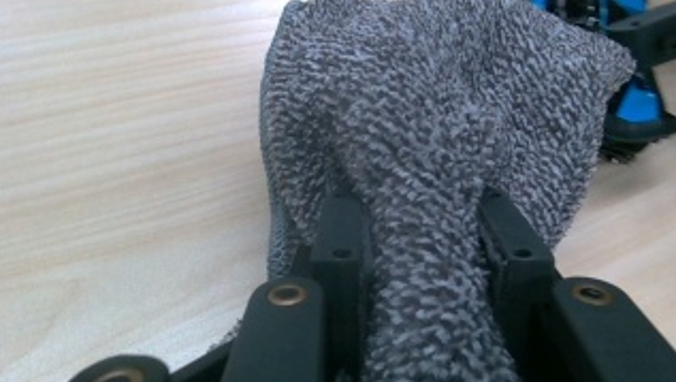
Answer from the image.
Measured from the camera, the closer of the grey knitted cloth @ (429, 137) and the spot at (523, 327) is the spot at (523, 327).
Measured from the camera, the closer of the spot at (77, 359) and the spot at (282, 173) is the spot at (282, 173).
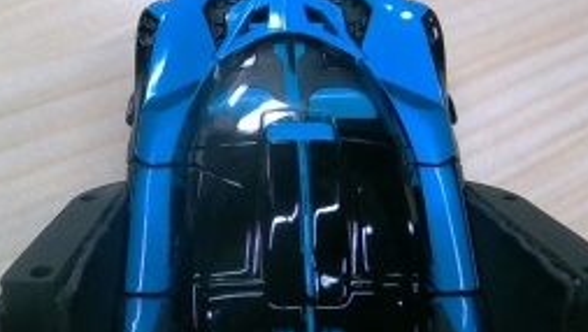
Measured from the camera, the closer of the spot at (82, 186) and the spot at (373, 156) is the spot at (373, 156).
Measured from the camera, the closer of the spot at (47, 175) and the spot at (373, 328) is the spot at (373, 328).
